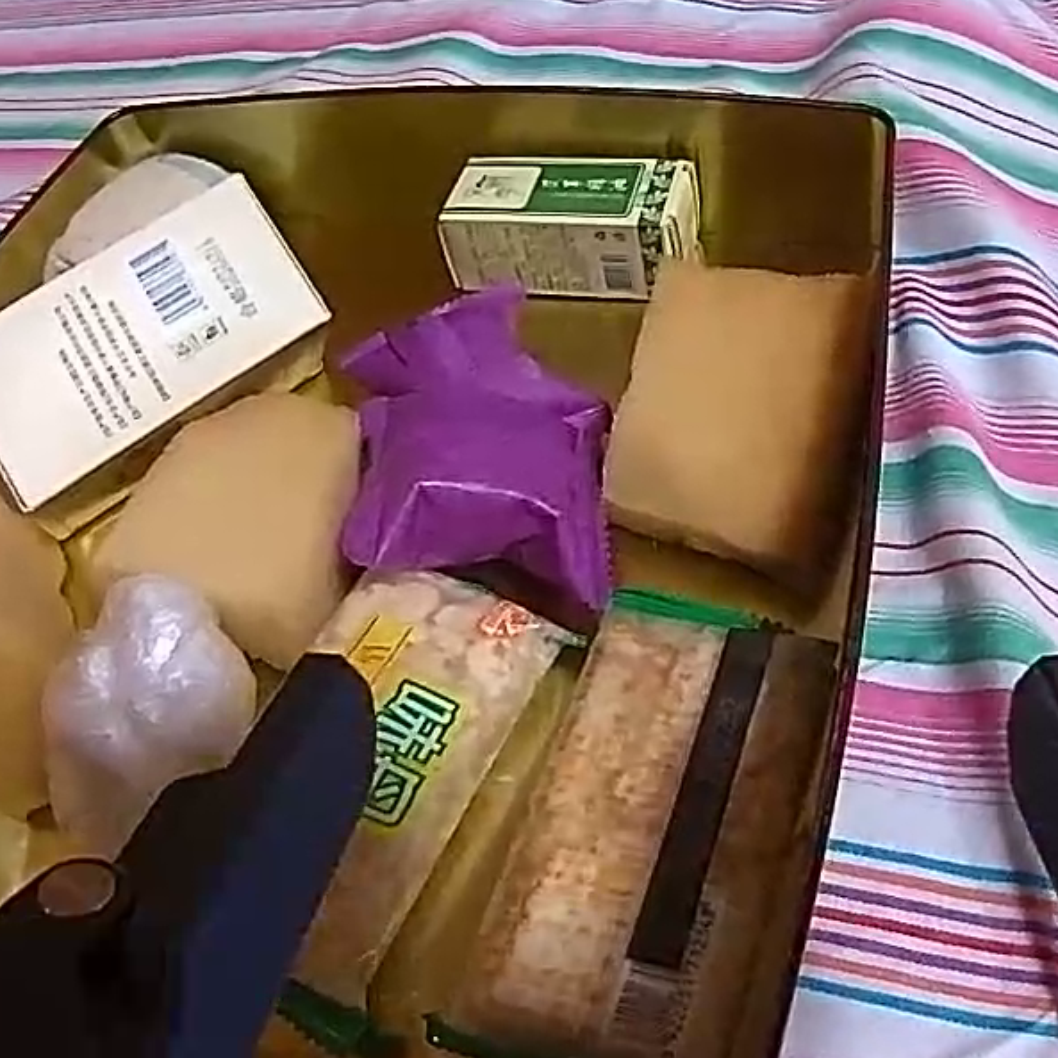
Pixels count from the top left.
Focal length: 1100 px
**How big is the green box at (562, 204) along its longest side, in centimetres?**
Approximately 7.6 cm.

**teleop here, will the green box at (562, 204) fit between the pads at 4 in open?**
yes

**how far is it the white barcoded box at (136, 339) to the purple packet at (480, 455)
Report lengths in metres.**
Around 0.101 m, point to point.

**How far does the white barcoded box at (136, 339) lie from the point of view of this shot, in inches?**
10.0 in or so.

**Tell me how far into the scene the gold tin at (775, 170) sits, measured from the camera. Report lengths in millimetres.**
About 315 mm.

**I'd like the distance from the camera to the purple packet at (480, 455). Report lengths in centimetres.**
It's about 23.5 cm away.

